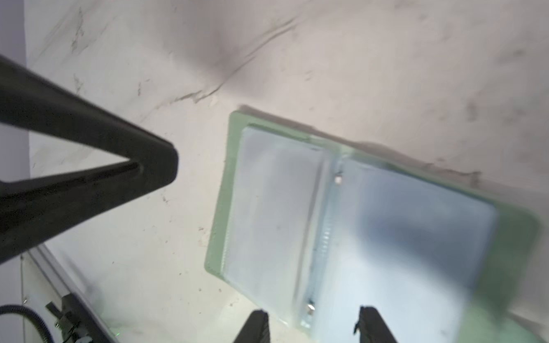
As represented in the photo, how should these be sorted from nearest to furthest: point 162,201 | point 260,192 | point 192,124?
1. point 260,192
2. point 192,124
3. point 162,201

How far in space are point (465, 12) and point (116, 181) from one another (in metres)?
0.149

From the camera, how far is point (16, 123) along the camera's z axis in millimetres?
92

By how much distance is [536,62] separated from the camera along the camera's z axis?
8.5 cm

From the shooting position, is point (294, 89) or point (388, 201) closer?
point (388, 201)

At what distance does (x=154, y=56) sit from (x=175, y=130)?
0.057m

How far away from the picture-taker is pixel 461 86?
0.100 meters

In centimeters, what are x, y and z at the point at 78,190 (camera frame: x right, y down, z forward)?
(-7.1, 0.6, 11.3)

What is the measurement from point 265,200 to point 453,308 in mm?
109

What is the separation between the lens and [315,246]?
15.2 cm

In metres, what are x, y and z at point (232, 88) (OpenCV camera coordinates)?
(-0.026, -0.049, 0.180)

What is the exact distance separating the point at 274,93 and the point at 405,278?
0.370 ft

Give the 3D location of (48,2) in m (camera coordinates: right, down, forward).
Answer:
(-0.255, -0.181, 0.351)

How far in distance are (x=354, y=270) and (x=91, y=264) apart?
33.2cm

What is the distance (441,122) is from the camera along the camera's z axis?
4.19 inches

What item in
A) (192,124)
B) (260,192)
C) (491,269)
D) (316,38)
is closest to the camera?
(491,269)

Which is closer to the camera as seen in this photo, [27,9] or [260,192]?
[260,192]

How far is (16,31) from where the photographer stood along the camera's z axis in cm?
42.1

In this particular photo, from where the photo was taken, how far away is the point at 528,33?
0.086 metres

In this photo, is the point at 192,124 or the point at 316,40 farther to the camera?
the point at 192,124

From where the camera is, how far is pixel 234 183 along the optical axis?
188 mm

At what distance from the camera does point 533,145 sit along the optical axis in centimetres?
8.8

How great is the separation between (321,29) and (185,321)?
0.754ft
